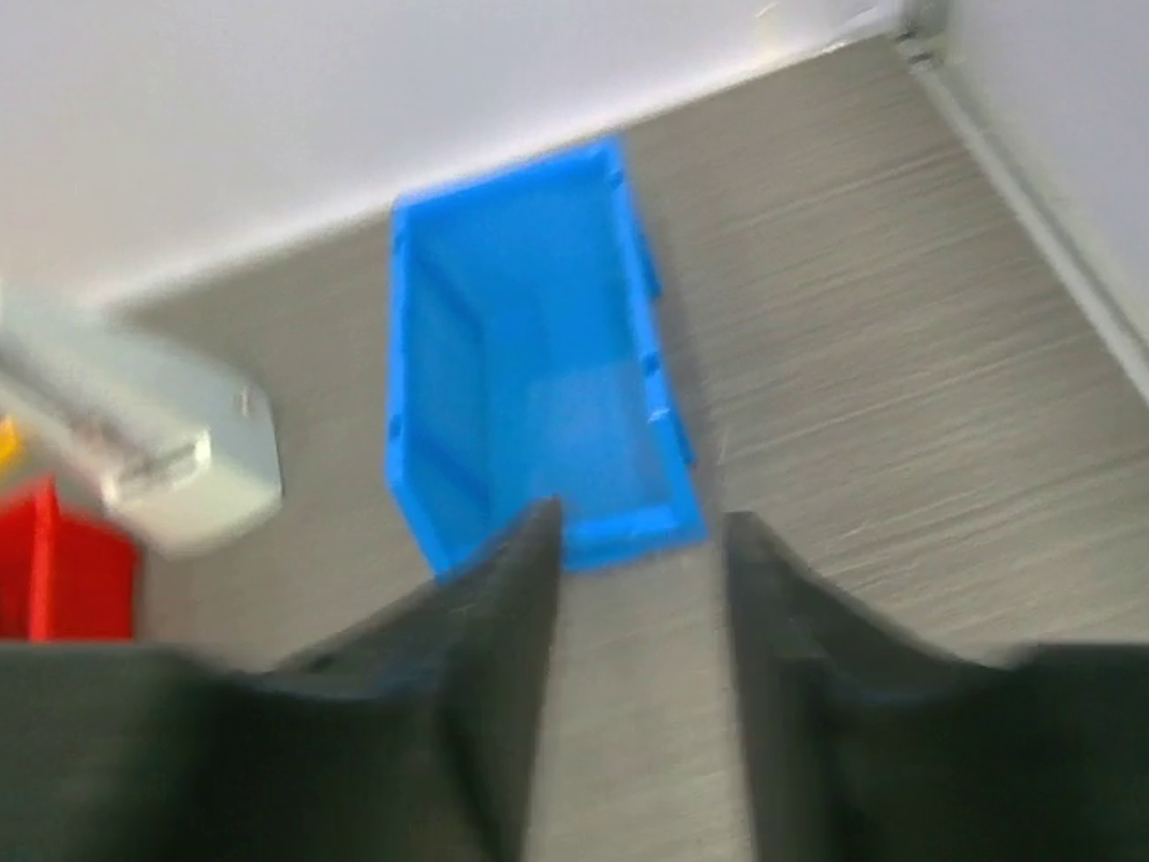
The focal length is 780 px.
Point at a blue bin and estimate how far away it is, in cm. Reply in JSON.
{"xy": [535, 417], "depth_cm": 52.6}
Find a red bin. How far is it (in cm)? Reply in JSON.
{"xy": [2, 552], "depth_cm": 51.7}
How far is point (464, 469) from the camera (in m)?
0.47
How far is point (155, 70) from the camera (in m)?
0.55
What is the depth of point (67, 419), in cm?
44.4
